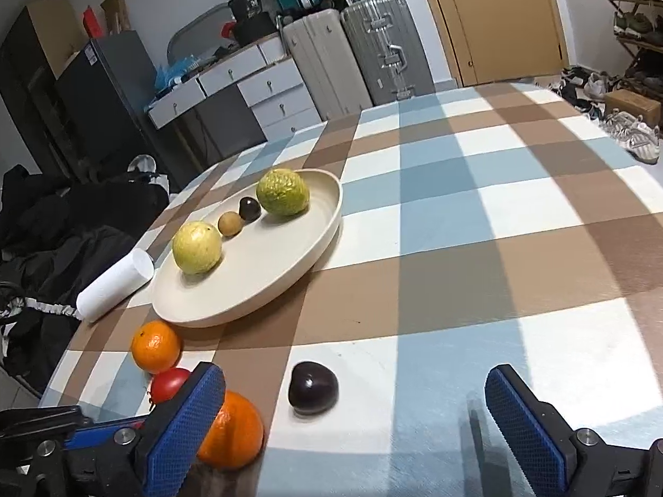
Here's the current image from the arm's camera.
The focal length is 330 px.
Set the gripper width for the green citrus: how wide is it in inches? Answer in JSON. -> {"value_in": 1.8}
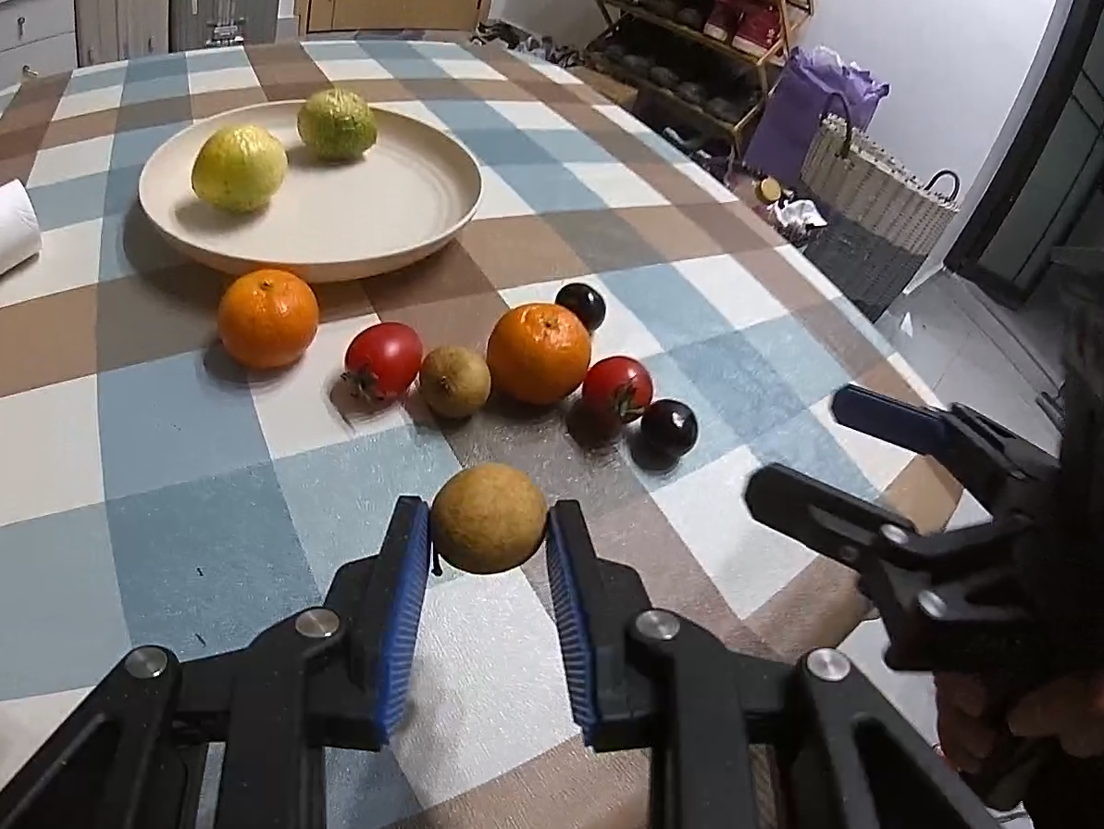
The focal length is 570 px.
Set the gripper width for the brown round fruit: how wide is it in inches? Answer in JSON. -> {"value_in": 1.0}
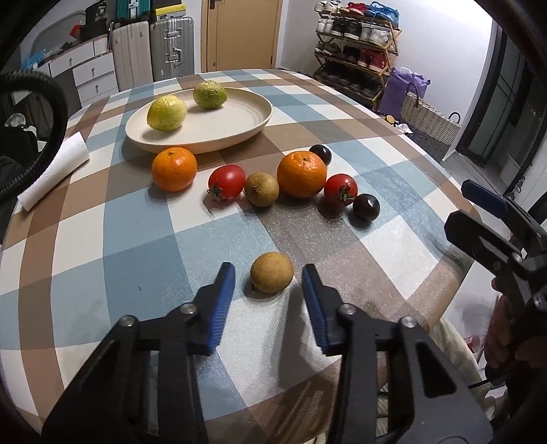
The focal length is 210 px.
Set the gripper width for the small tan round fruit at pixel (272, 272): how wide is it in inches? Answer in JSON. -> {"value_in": 1.0}
